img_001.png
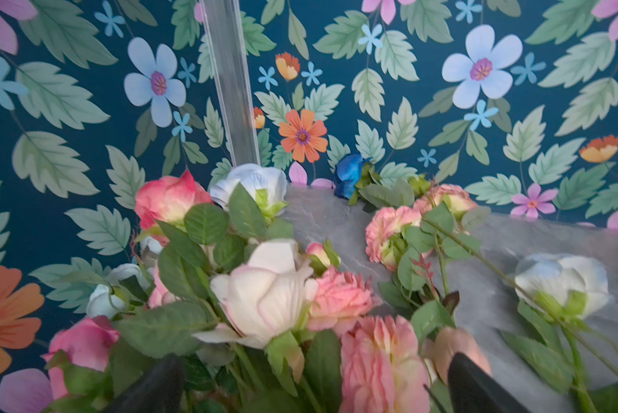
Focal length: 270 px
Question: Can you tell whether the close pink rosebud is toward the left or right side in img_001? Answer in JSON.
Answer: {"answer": "left"}

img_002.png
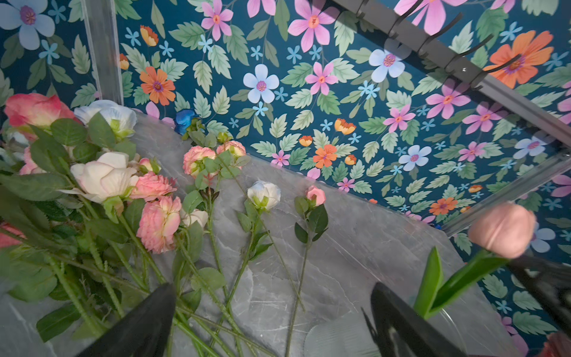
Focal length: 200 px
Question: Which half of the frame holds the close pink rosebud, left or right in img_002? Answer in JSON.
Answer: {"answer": "right"}

